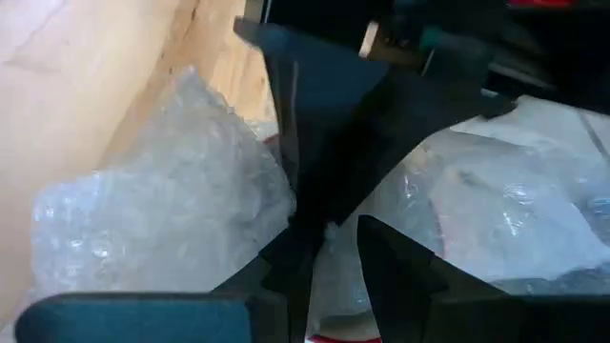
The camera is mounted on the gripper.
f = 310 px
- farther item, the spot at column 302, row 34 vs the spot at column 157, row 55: The spot at column 157, row 55
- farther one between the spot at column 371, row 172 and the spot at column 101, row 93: The spot at column 101, row 93
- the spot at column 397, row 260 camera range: 7 centimeters
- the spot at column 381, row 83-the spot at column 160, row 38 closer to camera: The spot at column 381, row 83
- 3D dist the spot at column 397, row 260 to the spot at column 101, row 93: 24 centimeters
